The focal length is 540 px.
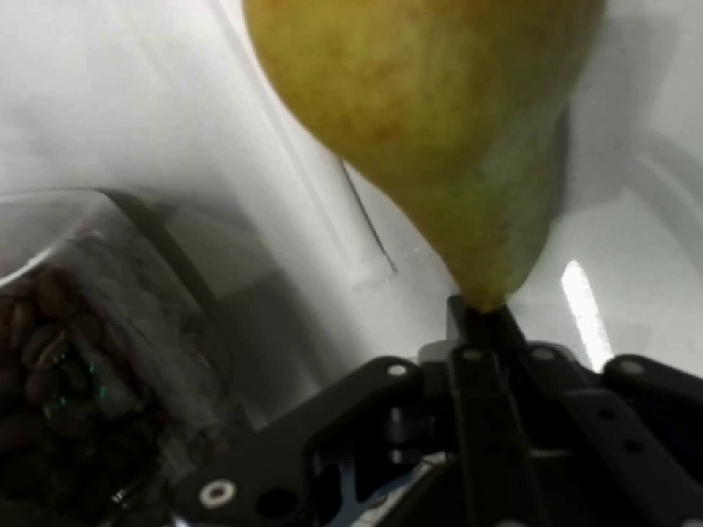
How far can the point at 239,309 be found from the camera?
20.4 cm

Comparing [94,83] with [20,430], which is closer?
[20,430]

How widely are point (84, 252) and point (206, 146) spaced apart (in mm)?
54

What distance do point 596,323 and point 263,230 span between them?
110mm

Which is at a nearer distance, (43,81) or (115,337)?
(115,337)

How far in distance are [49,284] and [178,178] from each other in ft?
0.227

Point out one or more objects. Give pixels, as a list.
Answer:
- pear (433, 110)

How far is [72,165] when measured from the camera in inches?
7.55

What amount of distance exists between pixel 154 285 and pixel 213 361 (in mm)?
30

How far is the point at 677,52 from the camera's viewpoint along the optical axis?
120 millimetres

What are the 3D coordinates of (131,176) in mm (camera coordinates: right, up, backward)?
(-74, 29, -187)

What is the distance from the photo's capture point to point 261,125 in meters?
0.161

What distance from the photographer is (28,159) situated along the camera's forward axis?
0.646 feet

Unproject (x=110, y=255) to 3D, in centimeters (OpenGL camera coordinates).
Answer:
(-6.2, 0.2, -14.2)

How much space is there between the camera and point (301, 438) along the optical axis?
0.321ft

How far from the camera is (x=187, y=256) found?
7.79 inches

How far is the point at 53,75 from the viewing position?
6.90 inches

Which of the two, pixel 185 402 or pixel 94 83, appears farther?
pixel 94 83
